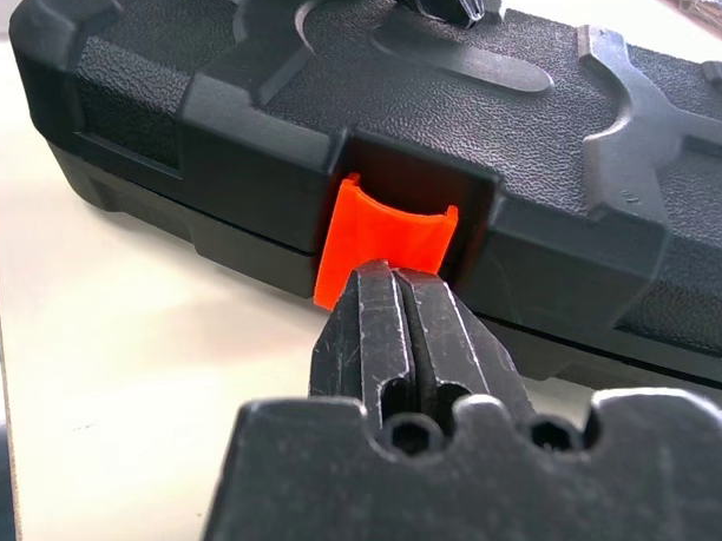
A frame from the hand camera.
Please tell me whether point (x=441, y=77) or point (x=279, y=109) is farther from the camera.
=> point (x=441, y=77)
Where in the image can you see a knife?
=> knife not found
